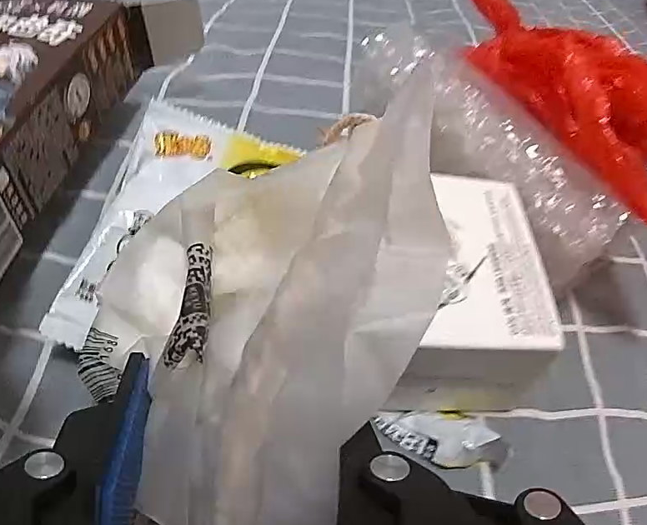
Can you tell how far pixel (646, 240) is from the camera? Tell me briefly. Around 22.5 centimetres.
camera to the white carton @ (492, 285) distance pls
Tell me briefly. It's roughly 14.4 centimetres from the lens.
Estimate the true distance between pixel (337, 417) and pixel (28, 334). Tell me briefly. 12.6 centimetres
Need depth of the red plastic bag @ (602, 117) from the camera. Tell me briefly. Close to 15.5 centimetres.
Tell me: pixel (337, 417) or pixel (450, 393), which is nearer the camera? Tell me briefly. That would be pixel (337, 417).
